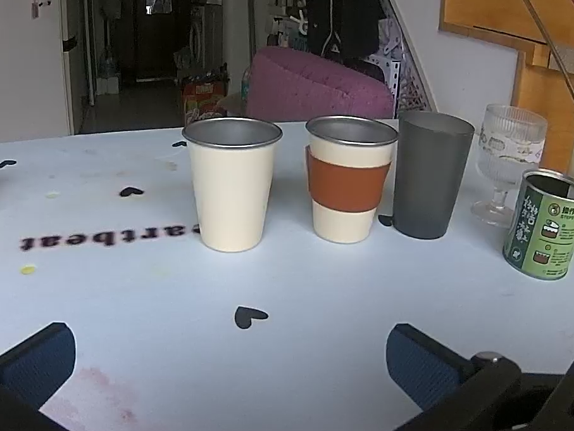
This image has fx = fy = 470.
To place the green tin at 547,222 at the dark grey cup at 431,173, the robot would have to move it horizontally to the left in the image.
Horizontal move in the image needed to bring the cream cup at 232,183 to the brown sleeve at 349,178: right.
